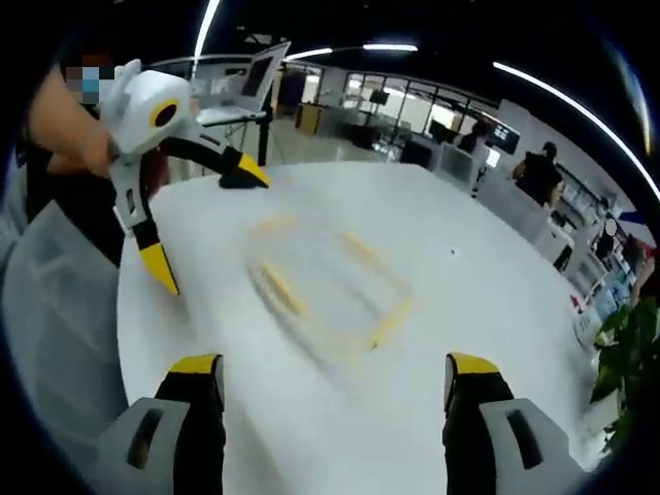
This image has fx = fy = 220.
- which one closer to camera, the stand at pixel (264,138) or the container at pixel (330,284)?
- I'd say the container.
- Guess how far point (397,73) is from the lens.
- It's roughly 156.2 inches from the lens.
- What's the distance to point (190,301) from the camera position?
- About 8.8 inches from the camera.
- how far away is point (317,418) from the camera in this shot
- Estimated at 6.4 inches.
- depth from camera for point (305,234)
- Roughly 14.5 inches from the viewpoint.
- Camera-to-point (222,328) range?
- Roughly 8.3 inches.
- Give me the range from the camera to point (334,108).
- Approximately 161.2 inches.
